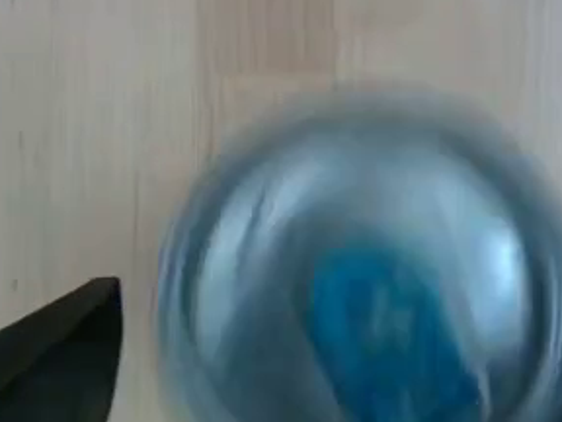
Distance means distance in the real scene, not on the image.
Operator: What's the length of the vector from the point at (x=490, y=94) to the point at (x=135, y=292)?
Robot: 14.1 cm
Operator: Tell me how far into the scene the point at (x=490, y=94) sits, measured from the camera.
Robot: 23.0 cm
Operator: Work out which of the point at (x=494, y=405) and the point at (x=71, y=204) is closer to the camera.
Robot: the point at (x=494, y=405)
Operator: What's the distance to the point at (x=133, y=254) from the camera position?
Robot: 20.4 cm
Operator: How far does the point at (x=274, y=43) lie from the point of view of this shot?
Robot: 21.4 cm
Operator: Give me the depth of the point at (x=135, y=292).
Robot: 20.4 cm
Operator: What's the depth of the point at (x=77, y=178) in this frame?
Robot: 20.0 cm
